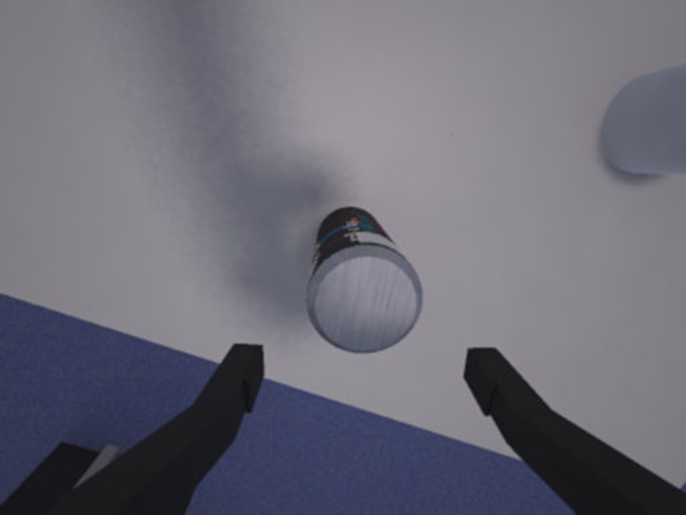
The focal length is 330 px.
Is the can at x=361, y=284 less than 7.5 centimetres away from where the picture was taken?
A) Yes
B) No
B

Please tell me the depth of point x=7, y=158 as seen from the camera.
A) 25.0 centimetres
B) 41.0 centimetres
A

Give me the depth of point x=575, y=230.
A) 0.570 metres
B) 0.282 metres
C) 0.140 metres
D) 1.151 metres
B

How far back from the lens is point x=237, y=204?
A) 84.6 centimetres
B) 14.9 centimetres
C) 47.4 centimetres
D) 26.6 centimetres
D

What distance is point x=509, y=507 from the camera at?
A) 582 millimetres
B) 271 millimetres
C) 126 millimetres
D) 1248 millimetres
D

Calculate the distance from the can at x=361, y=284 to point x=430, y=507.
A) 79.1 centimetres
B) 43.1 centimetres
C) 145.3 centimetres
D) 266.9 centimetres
C

